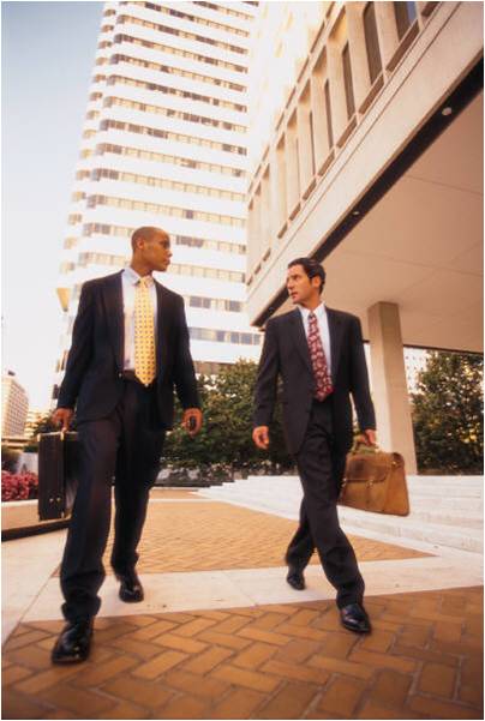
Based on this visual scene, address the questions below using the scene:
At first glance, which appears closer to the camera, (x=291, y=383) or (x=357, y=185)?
(x=291, y=383)

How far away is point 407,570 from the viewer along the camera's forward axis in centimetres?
339

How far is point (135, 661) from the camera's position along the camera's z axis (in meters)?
1.63

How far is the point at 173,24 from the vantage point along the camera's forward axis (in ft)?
171

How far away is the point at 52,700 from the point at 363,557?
3232 mm

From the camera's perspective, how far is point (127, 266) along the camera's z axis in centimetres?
252

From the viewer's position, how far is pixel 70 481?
203 cm

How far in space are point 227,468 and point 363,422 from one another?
818 inches

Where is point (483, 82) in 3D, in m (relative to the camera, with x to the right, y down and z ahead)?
(3.10, -3.58, 5.18)

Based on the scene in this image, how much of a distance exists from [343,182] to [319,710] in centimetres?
823

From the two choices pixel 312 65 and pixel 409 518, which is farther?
pixel 312 65

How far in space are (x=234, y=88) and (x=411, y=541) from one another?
61348mm

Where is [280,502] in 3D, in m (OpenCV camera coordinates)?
(0.86, 3.20, 9.11)

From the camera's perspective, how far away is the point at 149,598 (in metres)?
2.42

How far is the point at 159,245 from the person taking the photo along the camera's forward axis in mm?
2496

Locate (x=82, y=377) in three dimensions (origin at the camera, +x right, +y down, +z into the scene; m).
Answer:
(-0.90, 0.09, 2.25)

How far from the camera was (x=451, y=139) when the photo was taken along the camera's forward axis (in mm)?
5957

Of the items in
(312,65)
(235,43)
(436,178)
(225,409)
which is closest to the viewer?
(436,178)

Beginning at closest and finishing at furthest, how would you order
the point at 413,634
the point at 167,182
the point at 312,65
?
the point at 413,634, the point at 312,65, the point at 167,182

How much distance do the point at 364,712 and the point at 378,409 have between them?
9996 millimetres

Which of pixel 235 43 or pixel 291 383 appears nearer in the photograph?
pixel 291 383

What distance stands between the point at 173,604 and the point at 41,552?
80.1 inches

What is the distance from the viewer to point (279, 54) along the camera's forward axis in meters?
14.1
